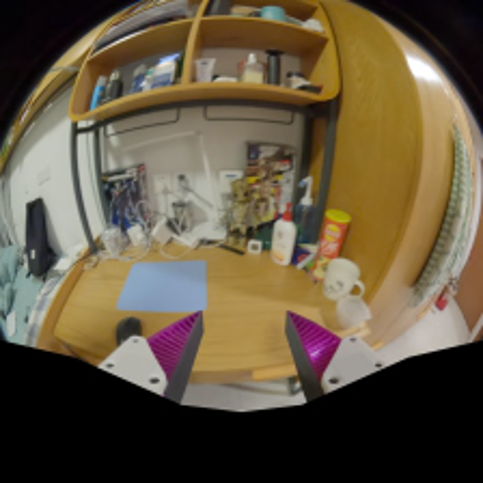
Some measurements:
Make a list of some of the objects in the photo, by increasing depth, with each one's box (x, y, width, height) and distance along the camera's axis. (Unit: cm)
1. black computer mouse: [116, 317, 26, 28], 35.9 cm
2. white mug: [323, 259, 41, 41], 44.5 cm
3. red chip canister: [313, 209, 38, 71], 44.8 cm
4. blue mouse pad: [116, 261, 91, 52], 52.2 cm
5. white lotion bottle: [272, 203, 26, 62], 56.5 cm
6. clear pump bottle: [293, 177, 22, 67], 65.8 cm
7. white power adapter: [151, 220, 21, 26], 66.9 cm
8. white power adapter: [127, 224, 20, 22], 67.4 cm

